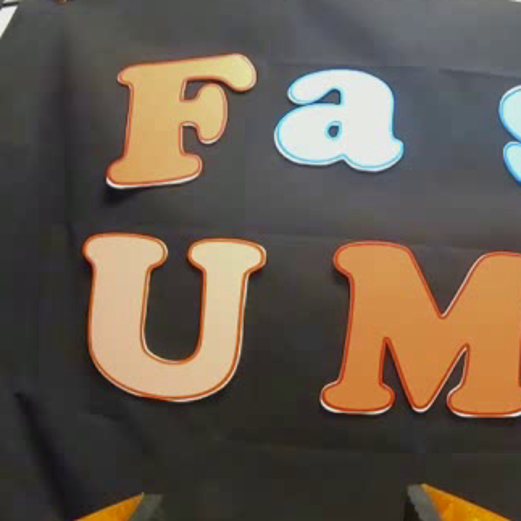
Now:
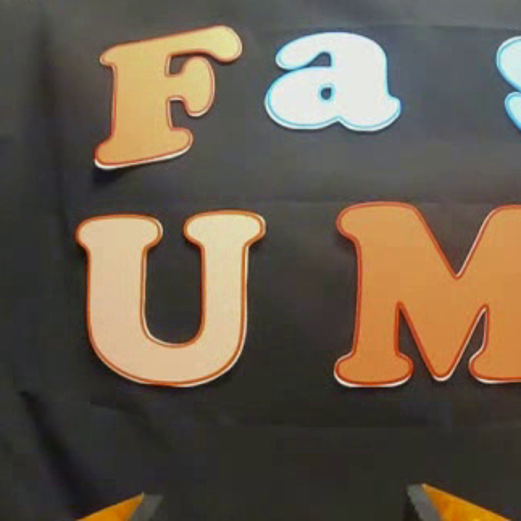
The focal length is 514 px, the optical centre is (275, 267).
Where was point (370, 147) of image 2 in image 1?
[370, 186]
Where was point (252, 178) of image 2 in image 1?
[256, 208]
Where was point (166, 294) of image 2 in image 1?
[167, 313]
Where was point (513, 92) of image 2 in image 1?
[512, 141]
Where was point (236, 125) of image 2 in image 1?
[244, 155]
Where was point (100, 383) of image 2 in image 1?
[97, 393]
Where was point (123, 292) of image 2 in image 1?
[125, 308]
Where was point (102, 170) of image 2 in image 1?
[113, 188]
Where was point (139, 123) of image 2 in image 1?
[152, 145]
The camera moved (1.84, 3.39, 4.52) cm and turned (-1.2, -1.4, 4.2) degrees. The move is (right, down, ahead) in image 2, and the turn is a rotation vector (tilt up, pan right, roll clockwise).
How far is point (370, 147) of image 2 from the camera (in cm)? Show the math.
In image 1: (370, 186)
Lens distortion: too large to triangulate
Depth by eye ≈ 79.2 cm
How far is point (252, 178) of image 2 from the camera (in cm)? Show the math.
In image 1: (256, 208)
Lens distortion: too large to triangulate
Depth by eye ≈ 80.6 cm
